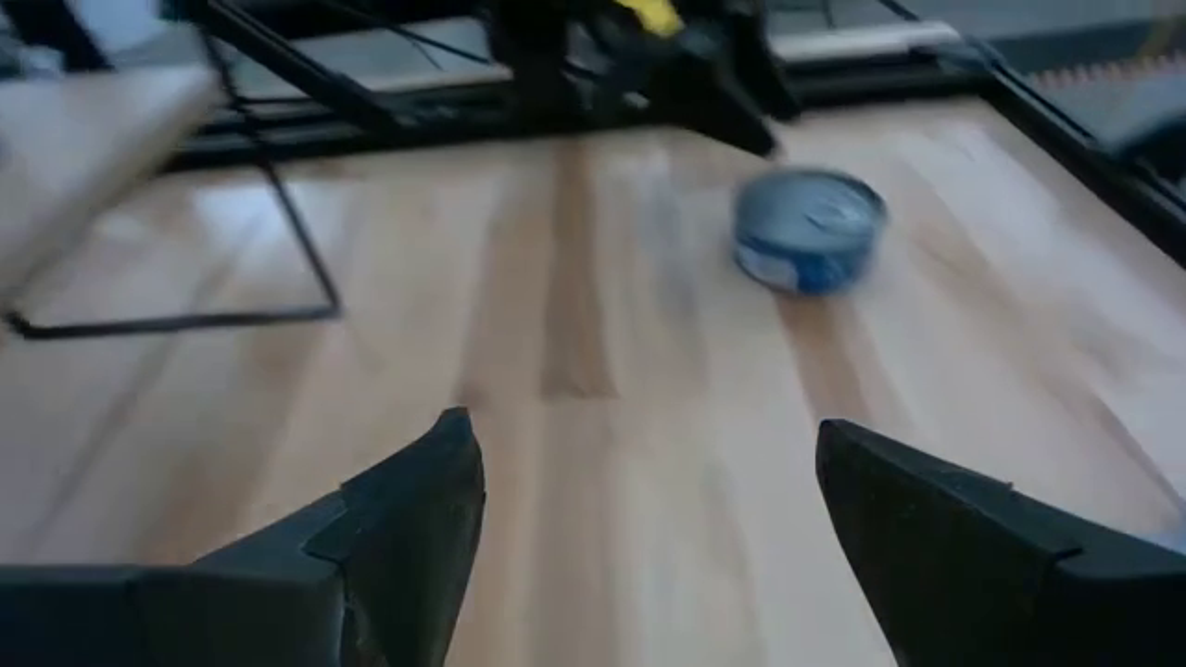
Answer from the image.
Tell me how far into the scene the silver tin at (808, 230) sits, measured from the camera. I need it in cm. about 34 centimetres
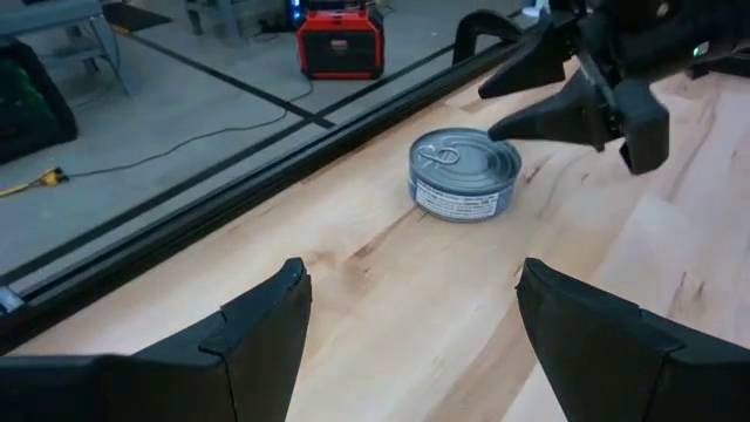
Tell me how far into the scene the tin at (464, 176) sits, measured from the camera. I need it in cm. about 29 centimetres
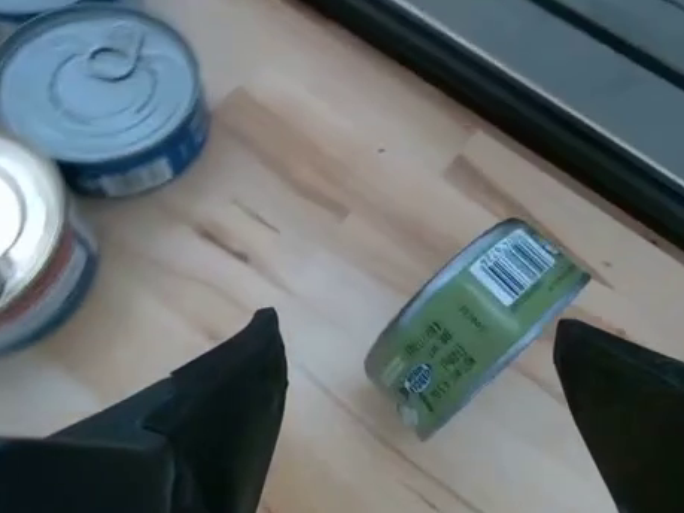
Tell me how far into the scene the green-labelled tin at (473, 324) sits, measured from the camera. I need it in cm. about 14 centimetres
